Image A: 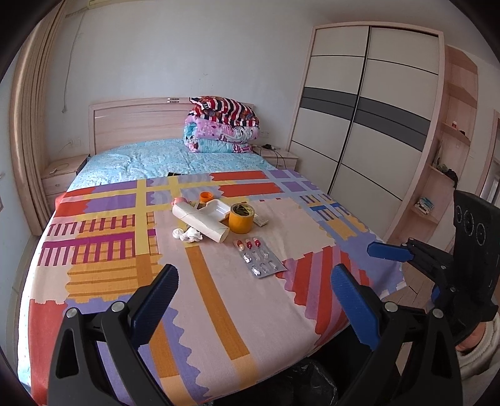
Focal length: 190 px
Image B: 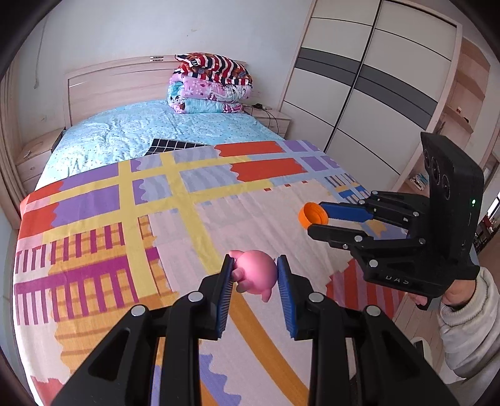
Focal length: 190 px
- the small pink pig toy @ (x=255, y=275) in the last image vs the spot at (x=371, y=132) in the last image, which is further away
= spot at (x=371, y=132) in the last image
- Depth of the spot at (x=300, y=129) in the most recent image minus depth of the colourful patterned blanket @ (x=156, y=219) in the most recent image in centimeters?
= 182.5
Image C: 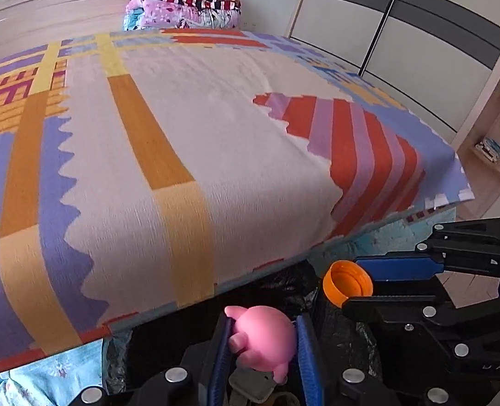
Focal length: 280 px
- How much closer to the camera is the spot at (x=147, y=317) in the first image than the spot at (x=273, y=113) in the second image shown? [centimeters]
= 186.7
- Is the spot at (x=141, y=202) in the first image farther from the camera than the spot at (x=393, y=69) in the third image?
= No.
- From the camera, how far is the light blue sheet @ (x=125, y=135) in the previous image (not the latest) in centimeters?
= 88.3
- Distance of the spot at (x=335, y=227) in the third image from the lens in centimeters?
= 22.1
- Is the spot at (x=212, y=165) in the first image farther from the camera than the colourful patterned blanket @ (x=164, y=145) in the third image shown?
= Yes.
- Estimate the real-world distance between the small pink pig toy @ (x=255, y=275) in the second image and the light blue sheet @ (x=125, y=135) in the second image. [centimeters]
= 121.0
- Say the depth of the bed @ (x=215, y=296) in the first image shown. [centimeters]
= 24.7
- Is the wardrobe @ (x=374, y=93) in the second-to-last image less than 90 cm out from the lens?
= No.
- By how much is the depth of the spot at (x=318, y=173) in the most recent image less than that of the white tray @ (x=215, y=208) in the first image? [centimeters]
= 20.9
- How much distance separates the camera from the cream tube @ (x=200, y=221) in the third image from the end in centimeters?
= 30.2
